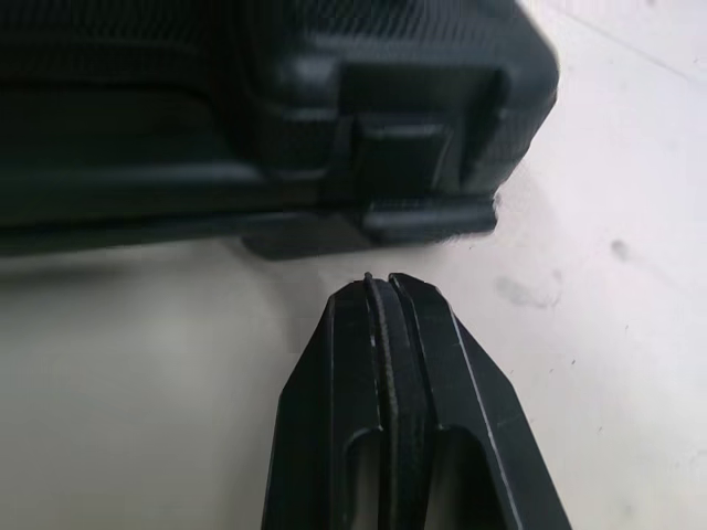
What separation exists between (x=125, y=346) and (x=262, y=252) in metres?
0.040

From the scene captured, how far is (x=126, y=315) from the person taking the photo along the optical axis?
0.323 ft

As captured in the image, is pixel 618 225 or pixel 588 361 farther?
pixel 618 225

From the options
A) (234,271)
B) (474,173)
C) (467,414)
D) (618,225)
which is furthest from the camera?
(618,225)

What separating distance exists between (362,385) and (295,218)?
3.3 cm

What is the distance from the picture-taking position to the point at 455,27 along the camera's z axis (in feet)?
0.219

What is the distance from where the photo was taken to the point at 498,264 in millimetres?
126

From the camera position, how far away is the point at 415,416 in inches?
2.29

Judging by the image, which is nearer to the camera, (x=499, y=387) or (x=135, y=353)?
(x=499, y=387)

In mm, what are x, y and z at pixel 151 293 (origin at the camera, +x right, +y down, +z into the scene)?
(-48, 6, 103)

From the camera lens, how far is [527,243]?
0.133 meters

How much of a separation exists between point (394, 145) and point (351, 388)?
39mm

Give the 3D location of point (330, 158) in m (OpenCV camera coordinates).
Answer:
(-0.004, -0.018, 0.070)

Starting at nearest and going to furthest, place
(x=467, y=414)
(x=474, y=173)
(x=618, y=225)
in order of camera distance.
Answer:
(x=467, y=414) → (x=474, y=173) → (x=618, y=225)

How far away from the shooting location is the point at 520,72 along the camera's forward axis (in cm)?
7.0

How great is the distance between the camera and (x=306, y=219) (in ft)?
0.260

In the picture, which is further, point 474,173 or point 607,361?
point 607,361

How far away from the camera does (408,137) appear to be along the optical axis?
0.070 m

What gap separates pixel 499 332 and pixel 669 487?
0.053m

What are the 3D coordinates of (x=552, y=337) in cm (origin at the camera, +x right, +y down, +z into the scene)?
(5.4, 1.9, 11.7)

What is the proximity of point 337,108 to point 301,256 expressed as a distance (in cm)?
5.7

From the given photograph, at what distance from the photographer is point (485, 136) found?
7.5cm

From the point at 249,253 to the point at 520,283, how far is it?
0.077 m
